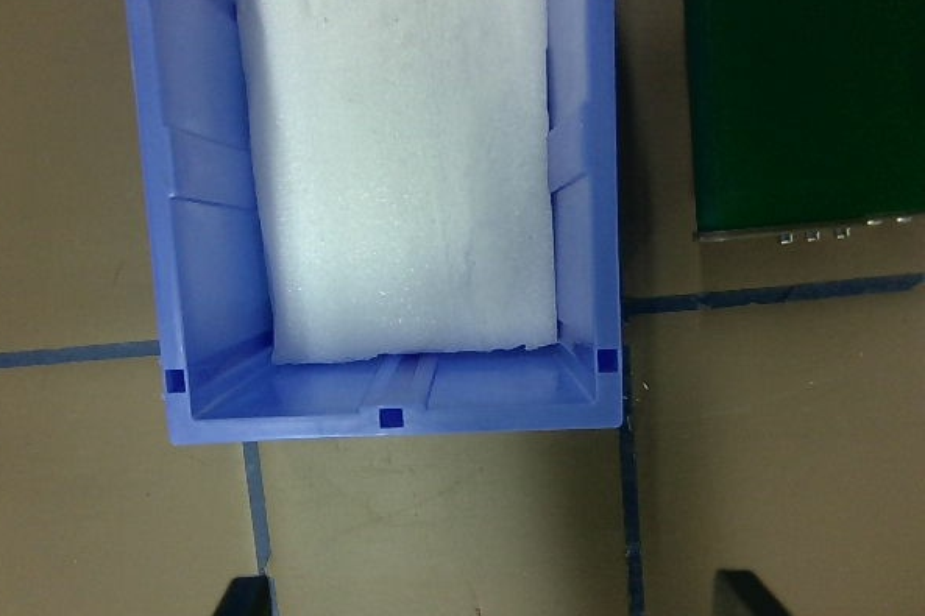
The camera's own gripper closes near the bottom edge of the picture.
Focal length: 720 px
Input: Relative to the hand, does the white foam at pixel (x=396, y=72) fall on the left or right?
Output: The white foam at pixel (x=396, y=72) is positioned to the gripper's left.
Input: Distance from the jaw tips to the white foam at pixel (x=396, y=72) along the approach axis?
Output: The gripper's remaining advance to be level with the white foam at pixel (x=396, y=72) is 0.261 meters.
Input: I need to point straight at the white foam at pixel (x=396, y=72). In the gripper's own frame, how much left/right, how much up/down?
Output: Aligning the claw with the white foam at pixel (x=396, y=72) in gripper coordinates takes 0.033 meters to the left and 0.173 meters up.
